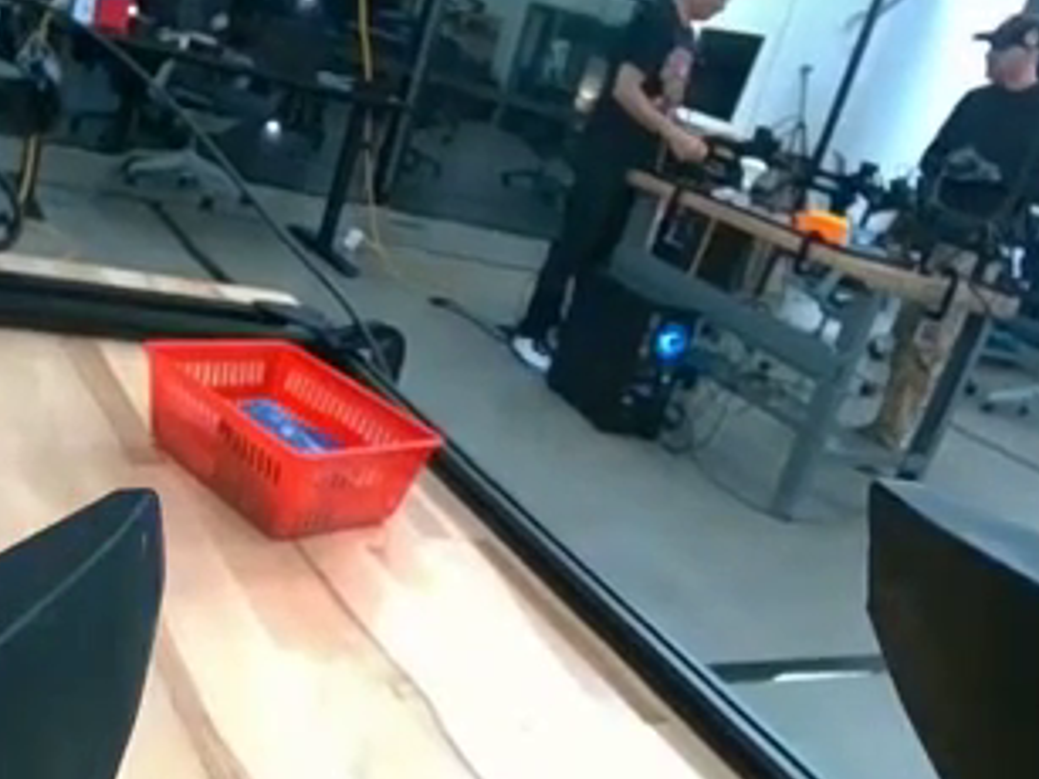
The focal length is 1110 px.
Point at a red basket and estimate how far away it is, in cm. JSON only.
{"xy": [299, 489], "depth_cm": 57.7}
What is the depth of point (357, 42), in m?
4.832
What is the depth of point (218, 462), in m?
0.621
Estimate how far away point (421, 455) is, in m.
0.637
